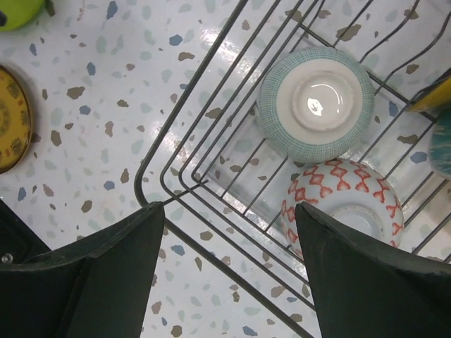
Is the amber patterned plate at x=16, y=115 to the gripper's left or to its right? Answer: left
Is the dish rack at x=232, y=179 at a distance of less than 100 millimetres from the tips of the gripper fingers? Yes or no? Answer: No
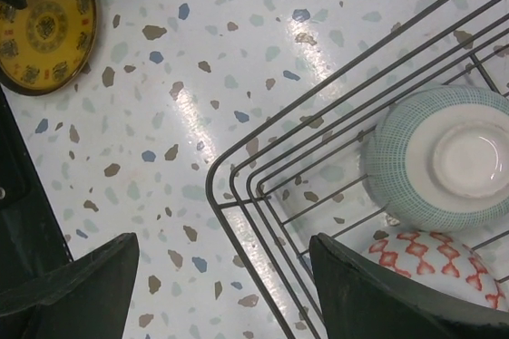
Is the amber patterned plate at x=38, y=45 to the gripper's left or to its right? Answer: left
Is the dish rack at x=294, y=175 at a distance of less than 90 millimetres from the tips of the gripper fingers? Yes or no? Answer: No
